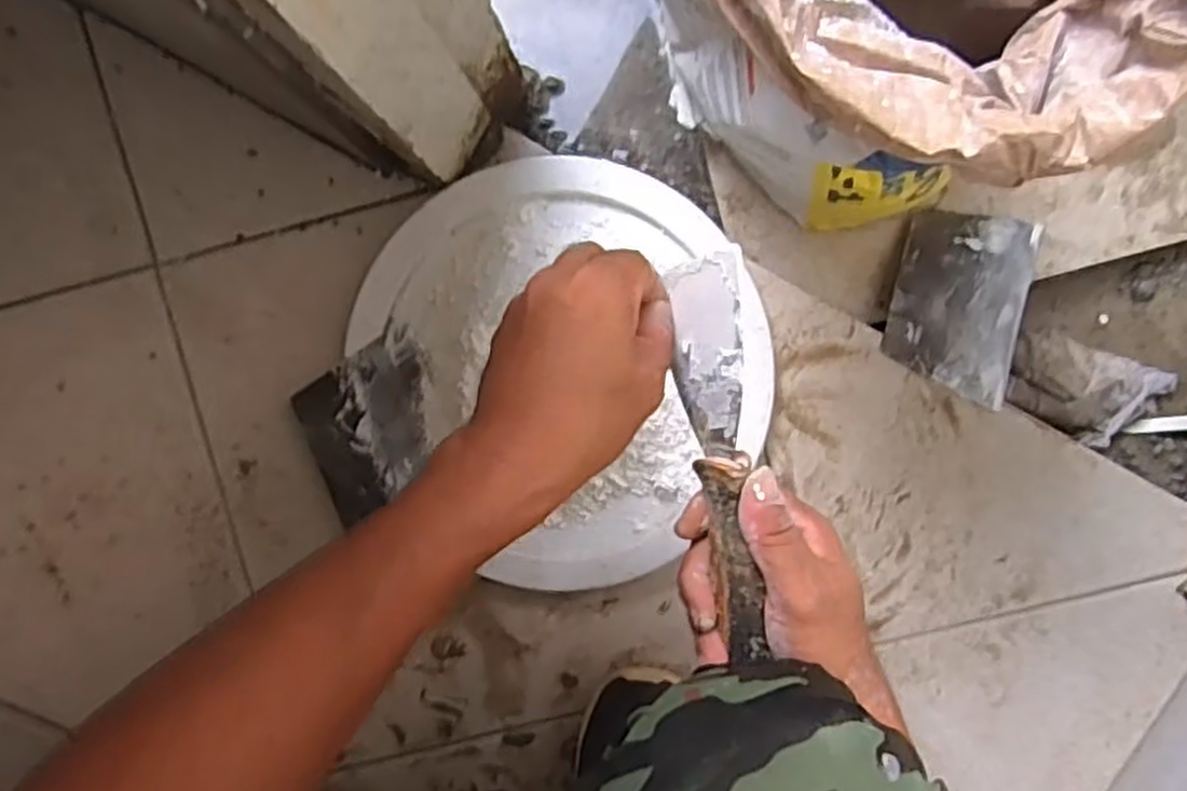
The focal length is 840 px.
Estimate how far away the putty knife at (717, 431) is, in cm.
41.0
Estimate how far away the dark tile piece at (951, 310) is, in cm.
60.8
